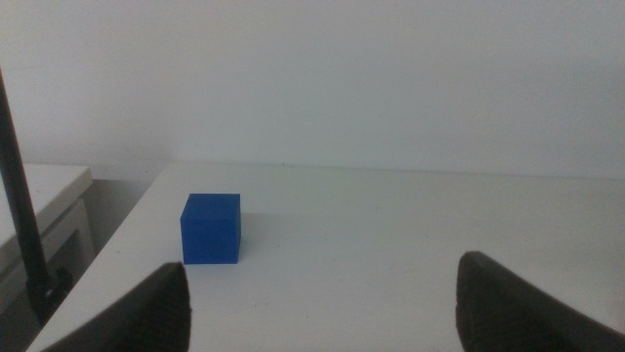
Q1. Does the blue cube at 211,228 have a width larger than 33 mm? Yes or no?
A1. yes

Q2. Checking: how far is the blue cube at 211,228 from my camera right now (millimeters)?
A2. 418

